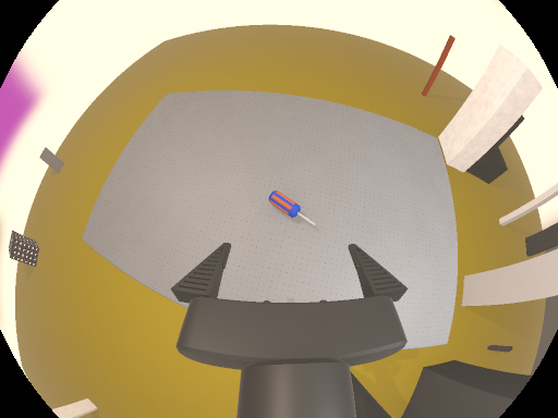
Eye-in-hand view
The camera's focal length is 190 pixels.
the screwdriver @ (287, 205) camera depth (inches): 11
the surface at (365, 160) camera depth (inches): 13
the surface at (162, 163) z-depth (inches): 13
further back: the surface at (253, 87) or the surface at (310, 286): surface at (253, 87)
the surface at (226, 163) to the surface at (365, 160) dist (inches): 10
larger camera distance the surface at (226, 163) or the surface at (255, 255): surface at (226, 163)
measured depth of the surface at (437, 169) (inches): 13
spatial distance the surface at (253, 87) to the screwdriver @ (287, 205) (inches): 69
